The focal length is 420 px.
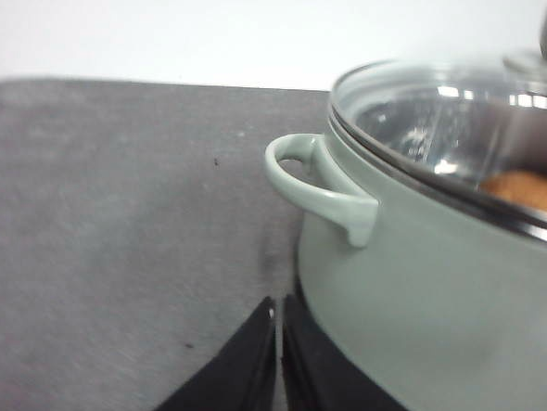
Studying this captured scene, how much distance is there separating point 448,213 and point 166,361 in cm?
18.4

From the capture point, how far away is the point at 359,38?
685 millimetres

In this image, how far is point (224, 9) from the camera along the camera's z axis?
64.8 cm

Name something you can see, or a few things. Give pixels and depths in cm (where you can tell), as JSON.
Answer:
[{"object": "worktop", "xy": [115, 263], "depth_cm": 32.1}, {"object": "glass lid", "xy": [439, 123]}, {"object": "potato", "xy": [532, 193], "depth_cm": 23.6}, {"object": "steamer", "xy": [421, 300], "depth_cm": 17.3}]

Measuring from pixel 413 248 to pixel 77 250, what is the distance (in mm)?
263

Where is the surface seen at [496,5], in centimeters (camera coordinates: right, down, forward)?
(36.0, -32.3, 67.4)

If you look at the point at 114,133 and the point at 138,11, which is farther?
the point at 138,11

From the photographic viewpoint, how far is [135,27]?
651 millimetres

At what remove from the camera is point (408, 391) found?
0.197 metres

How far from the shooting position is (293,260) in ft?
1.105

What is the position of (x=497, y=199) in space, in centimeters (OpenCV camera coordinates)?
(7.6, -0.2, 14.1)

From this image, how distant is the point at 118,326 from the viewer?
0.271 metres

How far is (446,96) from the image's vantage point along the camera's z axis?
322mm

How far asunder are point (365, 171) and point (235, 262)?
0.177 m

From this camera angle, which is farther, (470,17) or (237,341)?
(470,17)

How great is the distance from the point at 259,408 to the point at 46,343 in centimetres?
22.0

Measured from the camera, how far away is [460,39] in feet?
2.291

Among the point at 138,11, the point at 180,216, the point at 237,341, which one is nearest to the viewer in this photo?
the point at 237,341
